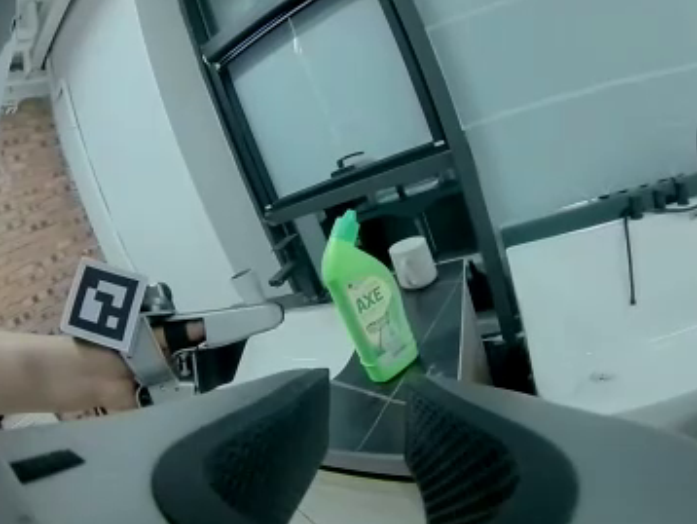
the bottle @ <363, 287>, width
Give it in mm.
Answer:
Probably around 82 mm.
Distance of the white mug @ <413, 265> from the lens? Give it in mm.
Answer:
About 594 mm.
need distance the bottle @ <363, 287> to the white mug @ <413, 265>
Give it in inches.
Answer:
Somewhere around 9.8 in.
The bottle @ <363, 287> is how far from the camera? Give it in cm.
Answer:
Its depth is about 36.3 cm.
